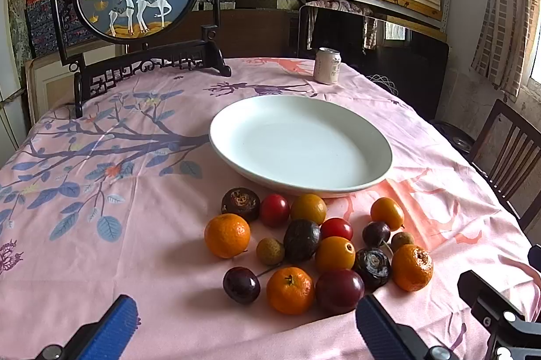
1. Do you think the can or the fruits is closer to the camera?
the fruits
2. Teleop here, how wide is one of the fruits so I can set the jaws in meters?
0.033 meters
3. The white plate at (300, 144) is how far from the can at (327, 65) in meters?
0.355 meters
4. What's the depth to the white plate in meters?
0.373 meters
